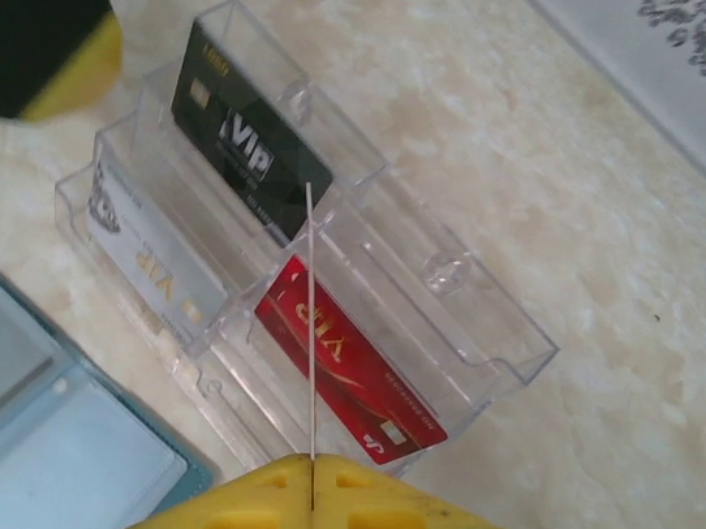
If a cloth were dragged sideways across the view toward the left, which would be the final one it met, the red VIP card located at 373,400 or the thin card located at 168,275?

the thin card

If paper is unrolled rightward across the image from beyond both, which of the black VIP card located at 240,133 or the red VIP card located at 373,400 vanishes under it first?

the black VIP card

